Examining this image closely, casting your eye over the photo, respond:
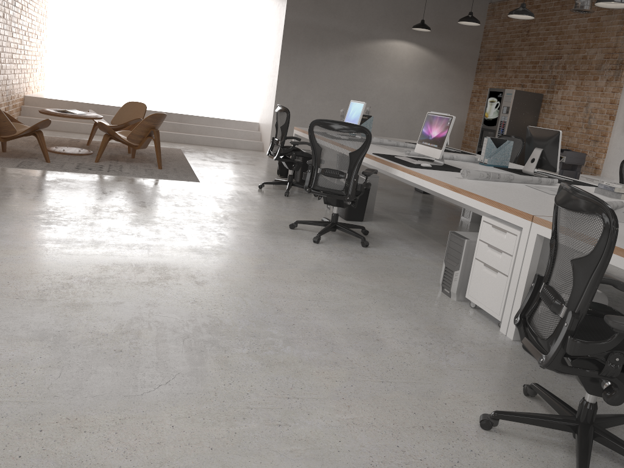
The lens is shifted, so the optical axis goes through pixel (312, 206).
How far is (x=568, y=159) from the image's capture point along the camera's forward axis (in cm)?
843

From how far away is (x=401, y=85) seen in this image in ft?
36.0

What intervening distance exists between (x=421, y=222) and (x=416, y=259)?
159 cm

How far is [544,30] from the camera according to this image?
9.58m

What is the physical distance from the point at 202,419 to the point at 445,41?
34.0 ft

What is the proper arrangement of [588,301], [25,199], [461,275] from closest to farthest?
[588,301] < [461,275] < [25,199]

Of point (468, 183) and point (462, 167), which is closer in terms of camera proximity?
point (468, 183)

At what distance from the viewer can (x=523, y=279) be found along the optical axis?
3.22 metres

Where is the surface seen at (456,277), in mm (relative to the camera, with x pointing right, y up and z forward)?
(1015, -500, 3802)

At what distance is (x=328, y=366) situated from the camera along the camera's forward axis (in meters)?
2.65

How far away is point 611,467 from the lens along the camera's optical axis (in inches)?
85.4

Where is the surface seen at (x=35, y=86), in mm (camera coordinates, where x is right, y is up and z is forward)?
(-5641, 2446, 11017)

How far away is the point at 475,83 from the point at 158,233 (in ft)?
29.1

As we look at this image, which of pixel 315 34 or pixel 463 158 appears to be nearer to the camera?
pixel 463 158

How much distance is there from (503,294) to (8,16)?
332 inches

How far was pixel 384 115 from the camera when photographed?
11020 millimetres

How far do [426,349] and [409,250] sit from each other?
2.06 metres

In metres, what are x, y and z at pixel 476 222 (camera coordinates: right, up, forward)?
(2.05, -0.19, 6.70)

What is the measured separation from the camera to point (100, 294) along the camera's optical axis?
122 inches

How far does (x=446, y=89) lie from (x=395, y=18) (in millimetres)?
1861

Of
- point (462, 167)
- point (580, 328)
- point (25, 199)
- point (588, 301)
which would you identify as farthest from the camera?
point (462, 167)

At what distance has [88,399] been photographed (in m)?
2.13

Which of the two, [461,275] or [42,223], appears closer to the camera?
[461,275]
